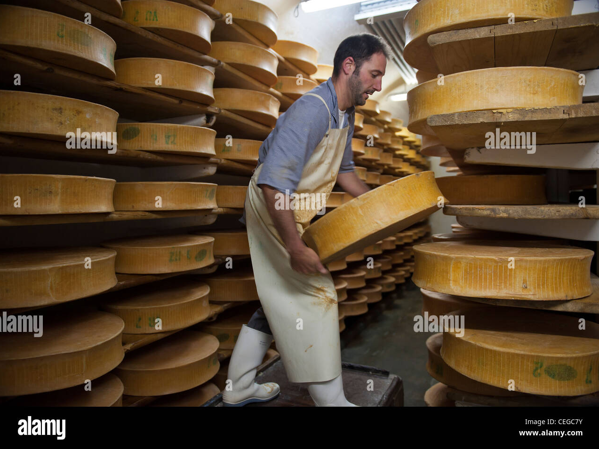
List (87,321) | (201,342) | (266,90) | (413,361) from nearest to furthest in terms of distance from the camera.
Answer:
(87,321), (201,342), (266,90), (413,361)

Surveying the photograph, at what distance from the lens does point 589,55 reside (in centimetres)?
163

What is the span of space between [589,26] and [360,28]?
4.01m

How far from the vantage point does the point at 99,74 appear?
5.78ft

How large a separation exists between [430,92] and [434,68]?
581 mm

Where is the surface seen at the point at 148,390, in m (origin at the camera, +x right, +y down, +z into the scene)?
(-0.69, 0.76, 1.95)

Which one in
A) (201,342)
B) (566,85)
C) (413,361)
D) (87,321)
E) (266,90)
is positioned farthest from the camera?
(413,361)

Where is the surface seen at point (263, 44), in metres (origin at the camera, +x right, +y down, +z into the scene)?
(-0.23, -1.15, 2.73)

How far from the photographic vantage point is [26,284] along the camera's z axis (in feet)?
4.62

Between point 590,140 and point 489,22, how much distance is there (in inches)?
24.7

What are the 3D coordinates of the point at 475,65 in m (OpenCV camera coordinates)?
(0.72, -0.65, 1.76)

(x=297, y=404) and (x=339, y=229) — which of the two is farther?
(x=297, y=404)

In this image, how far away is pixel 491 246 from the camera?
1.66 metres

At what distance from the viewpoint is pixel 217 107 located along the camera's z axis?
7.74 ft

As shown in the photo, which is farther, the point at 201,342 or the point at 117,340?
the point at 201,342

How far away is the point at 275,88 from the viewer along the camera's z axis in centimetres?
308

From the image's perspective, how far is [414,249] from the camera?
65.8 inches

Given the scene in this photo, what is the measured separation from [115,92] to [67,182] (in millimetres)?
572

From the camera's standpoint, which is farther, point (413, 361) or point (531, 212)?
point (413, 361)

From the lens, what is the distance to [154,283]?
2.41 m

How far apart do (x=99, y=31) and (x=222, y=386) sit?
1.90 metres

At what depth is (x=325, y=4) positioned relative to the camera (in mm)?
3502

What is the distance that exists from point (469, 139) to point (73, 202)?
1.52m
